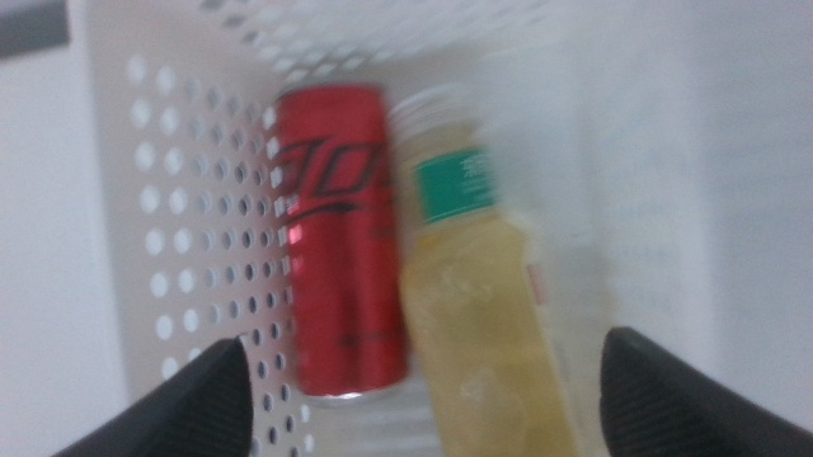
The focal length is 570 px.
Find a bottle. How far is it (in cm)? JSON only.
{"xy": [466, 302], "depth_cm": 22.9}
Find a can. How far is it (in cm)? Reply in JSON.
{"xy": [332, 159], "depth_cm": 26.2}
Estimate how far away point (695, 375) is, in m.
0.096
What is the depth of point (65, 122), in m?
0.339
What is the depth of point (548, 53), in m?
0.284
